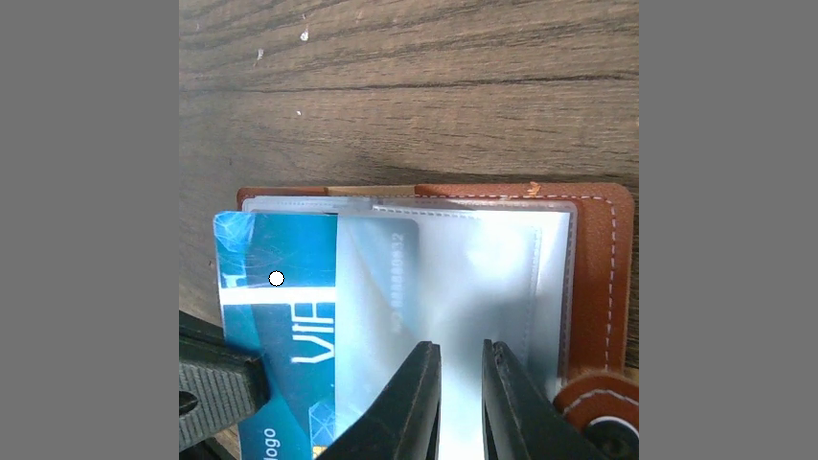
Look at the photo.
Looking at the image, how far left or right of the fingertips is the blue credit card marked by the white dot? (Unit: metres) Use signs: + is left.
0.052
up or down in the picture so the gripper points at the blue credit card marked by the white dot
up
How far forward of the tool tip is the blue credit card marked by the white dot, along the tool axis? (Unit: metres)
0.015
